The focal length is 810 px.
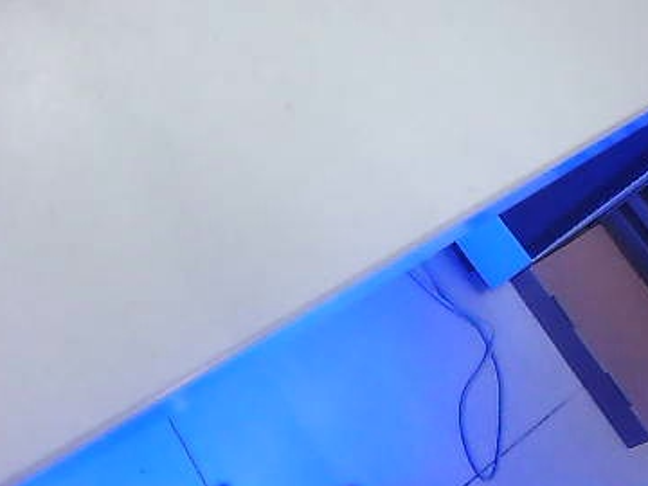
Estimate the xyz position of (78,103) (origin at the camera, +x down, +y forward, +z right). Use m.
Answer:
(-0.030, 0.175, -0.052)

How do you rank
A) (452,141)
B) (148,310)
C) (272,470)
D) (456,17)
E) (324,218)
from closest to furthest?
(148,310)
(324,218)
(452,141)
(456,17)
(272,470)

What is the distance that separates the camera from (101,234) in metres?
0.164

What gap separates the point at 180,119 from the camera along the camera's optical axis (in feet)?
0.596

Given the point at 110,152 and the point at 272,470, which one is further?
the point at 272,470

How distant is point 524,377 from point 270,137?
0.970 metres

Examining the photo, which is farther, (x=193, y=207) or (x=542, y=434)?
(x=542, y=434)

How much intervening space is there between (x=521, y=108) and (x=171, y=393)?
0.407 ft

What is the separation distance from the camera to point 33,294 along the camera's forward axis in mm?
154

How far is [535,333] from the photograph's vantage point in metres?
1.130

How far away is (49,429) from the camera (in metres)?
0.145

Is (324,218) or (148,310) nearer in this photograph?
(148,310)

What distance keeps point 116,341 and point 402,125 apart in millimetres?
89

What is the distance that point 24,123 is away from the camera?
16.8cm

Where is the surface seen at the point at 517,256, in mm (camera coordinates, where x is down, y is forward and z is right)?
(18, 1042, 248)

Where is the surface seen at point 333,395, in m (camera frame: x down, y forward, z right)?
(0.181, 0.997, 0.013)

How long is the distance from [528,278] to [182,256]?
102.0 centimetres

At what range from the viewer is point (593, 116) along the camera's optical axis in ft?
0.759

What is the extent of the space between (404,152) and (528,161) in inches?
1.46

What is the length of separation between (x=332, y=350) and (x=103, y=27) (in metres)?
0.857

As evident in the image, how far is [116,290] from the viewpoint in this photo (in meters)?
0.160

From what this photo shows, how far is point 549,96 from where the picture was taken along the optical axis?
229mm

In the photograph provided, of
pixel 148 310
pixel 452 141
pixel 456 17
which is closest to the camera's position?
pixel 148 310
